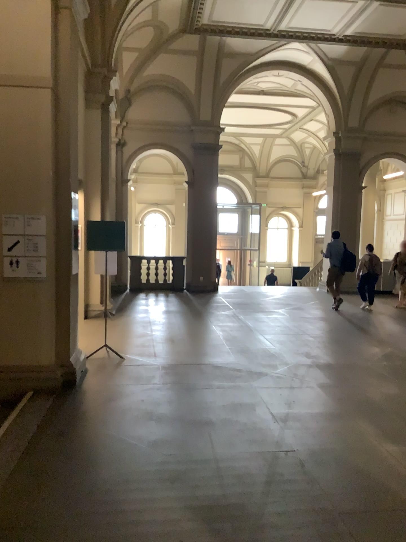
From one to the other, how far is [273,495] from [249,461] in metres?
0.43

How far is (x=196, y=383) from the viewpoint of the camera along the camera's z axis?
499 centimetres

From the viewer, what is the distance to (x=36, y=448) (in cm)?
344

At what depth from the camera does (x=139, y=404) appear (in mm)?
4344

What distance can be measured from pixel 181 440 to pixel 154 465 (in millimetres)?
440

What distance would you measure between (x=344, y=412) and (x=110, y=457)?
7.34 ft

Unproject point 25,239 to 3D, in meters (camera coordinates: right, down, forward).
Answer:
(-1.83, -0.27, 4.68)

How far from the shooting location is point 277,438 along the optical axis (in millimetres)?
3697

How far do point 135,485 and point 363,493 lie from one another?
4.88 feet

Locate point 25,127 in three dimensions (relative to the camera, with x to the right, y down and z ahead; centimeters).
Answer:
(-180, -141, 462)

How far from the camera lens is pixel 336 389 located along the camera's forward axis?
488 centimetres

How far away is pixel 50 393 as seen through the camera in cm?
458

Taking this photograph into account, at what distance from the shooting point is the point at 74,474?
3076 mm

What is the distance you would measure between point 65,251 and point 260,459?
2875 mm

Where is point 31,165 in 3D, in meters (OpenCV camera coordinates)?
(-1.74, -1.02, 4.62)

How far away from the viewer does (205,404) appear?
4379 millimetres

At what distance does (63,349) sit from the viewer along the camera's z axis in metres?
4.90
